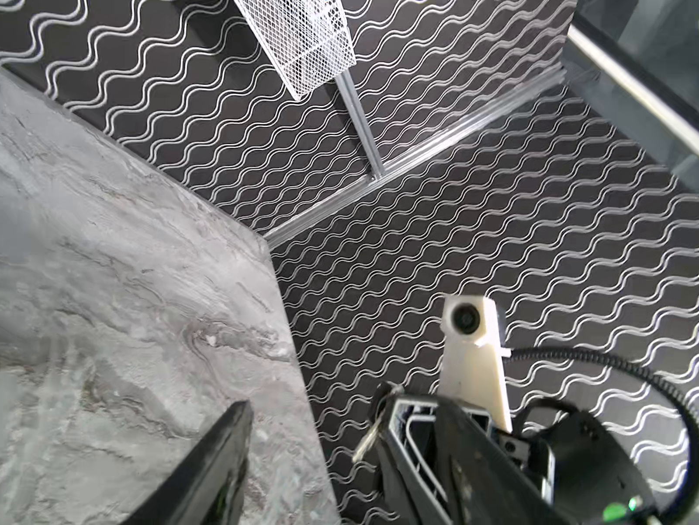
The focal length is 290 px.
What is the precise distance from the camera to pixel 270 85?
1.788 ft

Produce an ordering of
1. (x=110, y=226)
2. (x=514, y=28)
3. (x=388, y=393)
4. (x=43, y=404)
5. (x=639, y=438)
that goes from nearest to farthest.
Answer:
(x=388, y=393)
(x=43, y=404)
(x=110, y=226)
(x=639, y=438)
(x=514, y=28)

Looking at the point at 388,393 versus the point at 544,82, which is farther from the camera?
the point at 544,82

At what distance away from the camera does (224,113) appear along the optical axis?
55.3 centimetres

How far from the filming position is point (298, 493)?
0.546 m

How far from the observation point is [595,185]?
2.132 feet

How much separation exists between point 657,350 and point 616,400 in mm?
110

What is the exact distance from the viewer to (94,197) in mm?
400

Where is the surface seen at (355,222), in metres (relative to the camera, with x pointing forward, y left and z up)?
(0.867, -0.018, 0.116)

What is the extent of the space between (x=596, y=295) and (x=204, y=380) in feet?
2.404

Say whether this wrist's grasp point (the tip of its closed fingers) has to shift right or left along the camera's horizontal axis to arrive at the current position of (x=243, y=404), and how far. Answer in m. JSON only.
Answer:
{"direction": "left", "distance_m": 0.030}

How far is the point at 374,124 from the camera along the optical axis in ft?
2.332

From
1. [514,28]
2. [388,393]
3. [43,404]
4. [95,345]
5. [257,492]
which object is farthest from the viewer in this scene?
[514,28]

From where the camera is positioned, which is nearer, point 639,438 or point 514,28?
point 639,438

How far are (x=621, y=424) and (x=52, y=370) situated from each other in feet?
2.704

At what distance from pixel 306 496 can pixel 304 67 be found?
2.228ft

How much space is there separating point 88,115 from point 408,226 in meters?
0.691

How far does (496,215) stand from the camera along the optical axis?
2.347 ft

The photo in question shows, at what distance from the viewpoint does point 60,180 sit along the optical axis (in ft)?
1.199

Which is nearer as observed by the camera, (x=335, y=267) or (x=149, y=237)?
(x=149, y=237)

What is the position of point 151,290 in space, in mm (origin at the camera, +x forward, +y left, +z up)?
(427, 290, -37)

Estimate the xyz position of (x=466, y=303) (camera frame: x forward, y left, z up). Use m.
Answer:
(0.223, -0.088, -0.028)

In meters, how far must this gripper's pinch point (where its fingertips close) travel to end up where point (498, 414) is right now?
0.155

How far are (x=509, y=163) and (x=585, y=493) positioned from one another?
0.708 metres

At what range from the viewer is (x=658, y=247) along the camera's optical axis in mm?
574

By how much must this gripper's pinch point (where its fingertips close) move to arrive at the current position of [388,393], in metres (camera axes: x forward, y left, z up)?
(0.056, -0.022, -0.016)

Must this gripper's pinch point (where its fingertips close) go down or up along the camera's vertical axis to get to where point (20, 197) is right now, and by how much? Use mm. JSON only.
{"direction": "up", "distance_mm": 112}
